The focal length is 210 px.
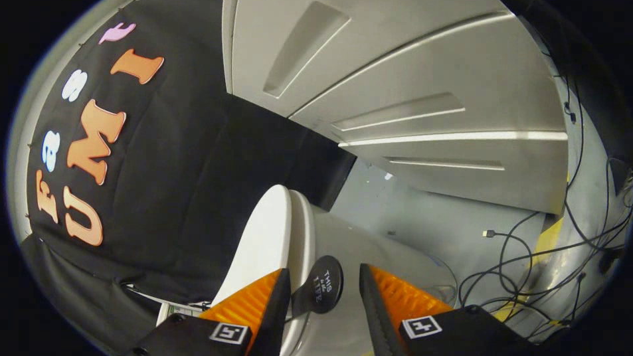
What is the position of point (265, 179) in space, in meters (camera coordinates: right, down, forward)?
(-0.255, 0.009, 1.049)

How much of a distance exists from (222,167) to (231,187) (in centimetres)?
12.3

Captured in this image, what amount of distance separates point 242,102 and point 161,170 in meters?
0.53

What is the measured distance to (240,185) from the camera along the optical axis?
3.259 ft

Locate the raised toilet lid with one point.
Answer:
(263,242)

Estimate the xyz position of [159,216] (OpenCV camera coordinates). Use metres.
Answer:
(-0.765, 0.210, 0.811)

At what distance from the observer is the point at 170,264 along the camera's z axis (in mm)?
856

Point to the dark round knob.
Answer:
(321, 283)

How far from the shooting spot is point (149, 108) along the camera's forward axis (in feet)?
2.31

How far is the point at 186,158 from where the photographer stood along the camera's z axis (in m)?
0.84

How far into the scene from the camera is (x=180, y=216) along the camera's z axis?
86.8 centimetres

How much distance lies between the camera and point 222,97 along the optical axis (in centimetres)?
87.0

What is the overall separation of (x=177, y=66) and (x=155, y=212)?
2.670 feet

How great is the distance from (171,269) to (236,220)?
531 millimetres

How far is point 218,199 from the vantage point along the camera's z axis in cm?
95.2

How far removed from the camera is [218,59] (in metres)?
0.81
